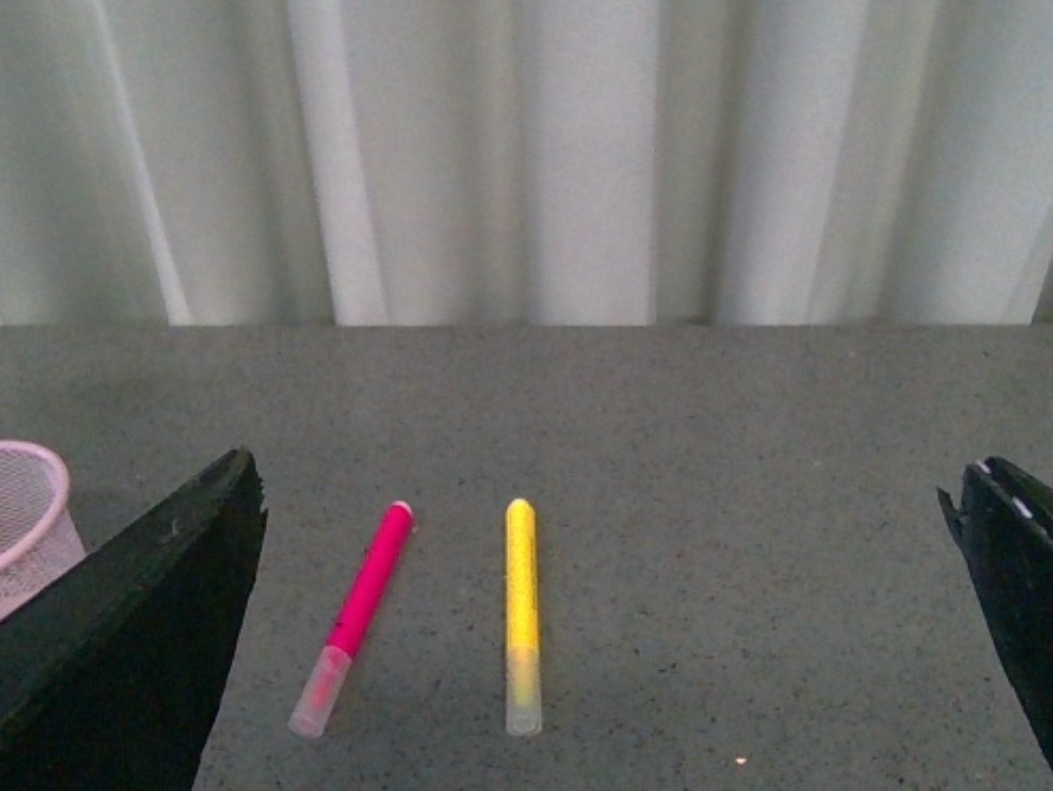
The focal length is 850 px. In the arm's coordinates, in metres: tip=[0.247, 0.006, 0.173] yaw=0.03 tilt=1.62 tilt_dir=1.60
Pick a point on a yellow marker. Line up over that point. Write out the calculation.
Yellow marker: pixel (523, 619)
Spot straight below the gripper: below the picture
Offset right in the picture ≈ -0.017 m
Offset up in the picture ≈ 0.205 m
Picture right, in the arm's axes = (cos(yaw), sin(yaw)) = (cos(0.03), sin(0.03)) = (1.000, 0.030)
Picture up, in the arm's axes = (-sin(yaw), cos(yaw)) = (-0.030, 1.000)
Move = offset right × picture right + offset up × picture up = -0.017 × (1.000, 0.030) + 0.205 × (-0.030, 1.000) = (-0.023, 0.204) m
Target = tip + move = (0.247, 0.006) + (-0.023, 0.204) = (0.224, 0.210) m
Distance to move = √((-0.023)² + 0.204²) = 0.205 m
Lined up before moving (within 0.02 m)? 0.205 ≥ 0.02, so no
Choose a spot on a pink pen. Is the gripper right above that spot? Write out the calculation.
Pink pen: pixel (310, 715)
Spot straight below the gripper: below the picture
Offset right in the picture ≈ -0.108 m
Offset up in the picture ≈ 0.161 m
Picture right, in the arm's axes = (cos(yaw), sin(yaw)) = (cos(0.03), sin(0.03)) = (1.000, 0.030)
Picture up, in the arm's axes = (-sin(yaw), cos(yaw)) = (-0.030, 1.000)
Move = offset right × picture right + offset up × picture up = -0.108 × (1.000, 0.030) + 0.161 × (-0.030, 1.000) = (-0.113, 0.158) m
Target = tip + move = (0.247, 0.006) + (-0.113, 0.158) = (0.134, 0.164) m
Distance to move = √((-0.113)² + 0.158²) = 0.194 m
Lined up (within 0.02 m)? 0.194 ≥ 0.02, so no
